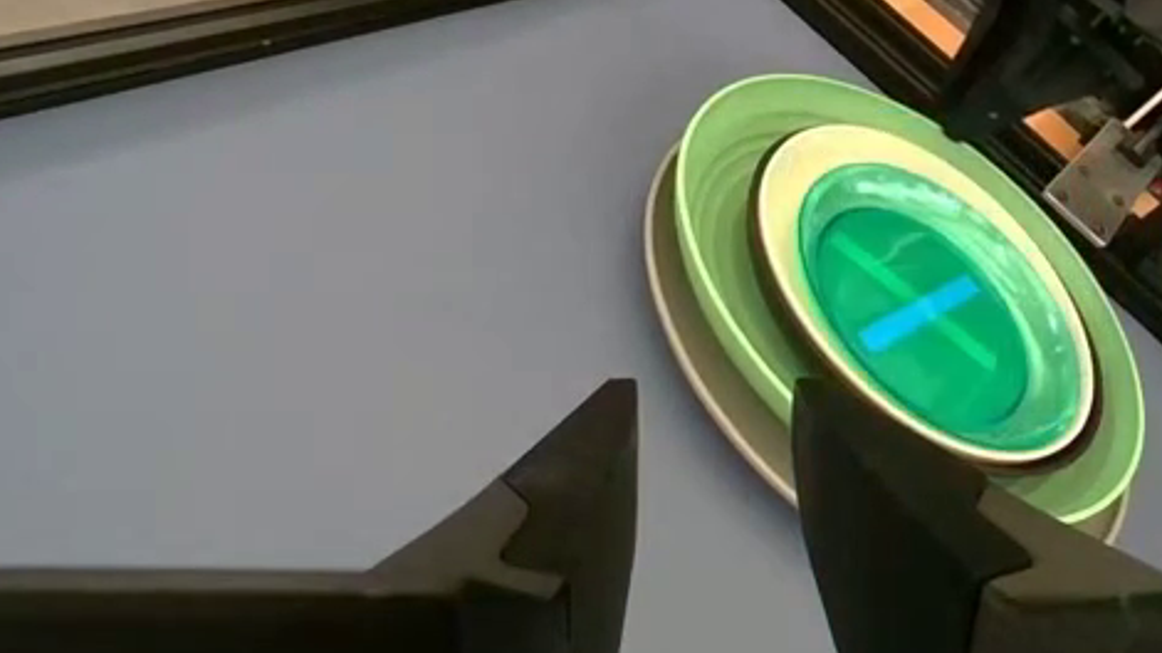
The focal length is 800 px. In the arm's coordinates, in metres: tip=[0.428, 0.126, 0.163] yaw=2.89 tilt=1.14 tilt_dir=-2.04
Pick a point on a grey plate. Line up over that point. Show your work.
Grey plate: at (691, 367)
Going straight down, the gripper lands: below the picture
Error right in the picture ≈ 0.078 m
Error up in the picture ≈ 0.126 m
Picture right, in the arm's axes = (cos(yaw), sin(yaw)) = (cos(2.89), sin(2.89)) = (-0.969, 0.249)
Picture up, in the arm's axes = (-sin(yaw), cos(yaw)) = (-0.249, -0.969)
Move = error right × picture right + error up × picture up = 0.078 × (-0.969, 0.249) + 0.126 × (-0.249, -0.969) = (-0.107, -0.103) m
Target = tip + move = (0.428, 0.126) + (-0.107, -0.103) = (0.321, 0.023) m
Distance to move = √((-0.107)² + (-0.103)²) = 0.149 m
Already lined up (within 0.02 m)? 0.149 ≥ 0.02, so no
